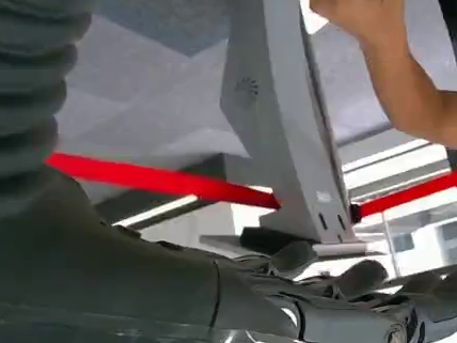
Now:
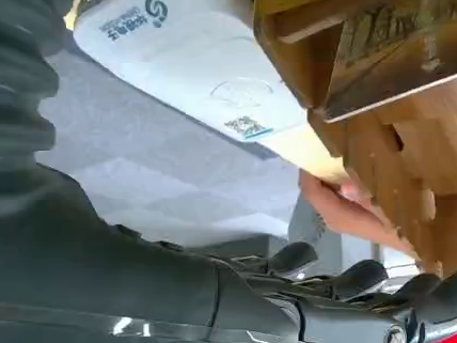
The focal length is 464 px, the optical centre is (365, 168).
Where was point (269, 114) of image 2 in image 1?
out of view
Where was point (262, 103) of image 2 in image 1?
out of view
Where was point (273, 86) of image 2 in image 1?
out of view
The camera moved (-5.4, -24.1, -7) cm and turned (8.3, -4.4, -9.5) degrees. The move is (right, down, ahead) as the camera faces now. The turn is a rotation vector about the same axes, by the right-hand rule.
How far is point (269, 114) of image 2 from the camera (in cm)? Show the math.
Same point in image 1: out of view, so can't triangulate
Depth ≈ 26.7 cm
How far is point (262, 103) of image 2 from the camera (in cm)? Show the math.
Same point in image 1: out of view, so can't triangulate
Depth ≈ 25.6 cm
